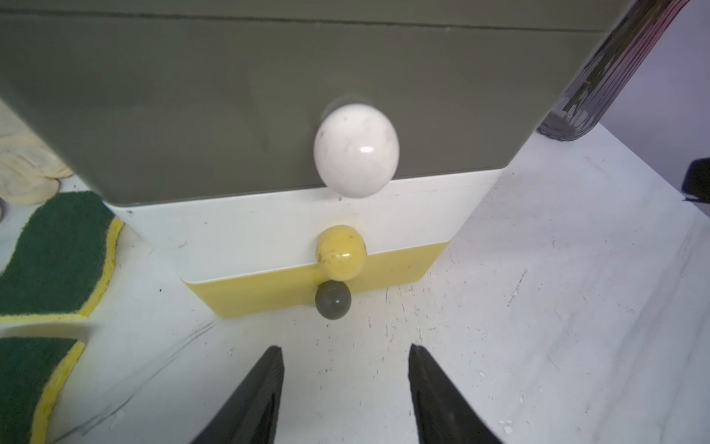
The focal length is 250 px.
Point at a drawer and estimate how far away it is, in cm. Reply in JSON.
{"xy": [178, 108], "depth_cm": 7.4}
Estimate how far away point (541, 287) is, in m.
0.26
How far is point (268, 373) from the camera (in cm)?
7.7
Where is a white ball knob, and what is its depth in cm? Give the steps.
Position in the image: (356, 145)
Opposite edges: (314, 150), (399, 150)
Size in the image = 399 - 314 = 85 px
Actual size ≈ 2.8 cm
Distance = focal length × actual size / size in the image = 250 × 2.8 / 85 = 8.2 cm
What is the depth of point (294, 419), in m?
0.18
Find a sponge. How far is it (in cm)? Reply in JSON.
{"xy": [55, 278], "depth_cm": 19.9}
